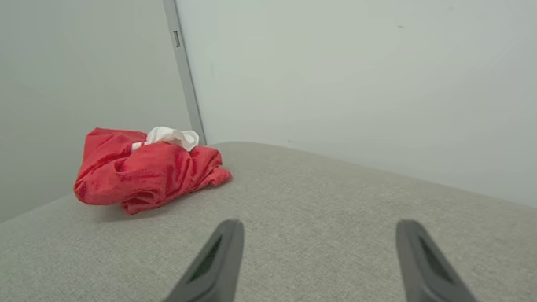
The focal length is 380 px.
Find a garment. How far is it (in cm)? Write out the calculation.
Location: (144, 171)
Endpoints: (79, 172), (223, 168)
Apparent size = √((223 − 79)² + (172 − 168)²) = 144 px
Physical size ≈ 15.6 cm
Distance from the camera = focal length × physical size ÷ apparent size = 380 × 15.6 ÷ 144 = 41.2 cm
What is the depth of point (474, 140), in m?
0.563
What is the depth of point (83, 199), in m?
0.394
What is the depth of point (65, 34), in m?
0.752
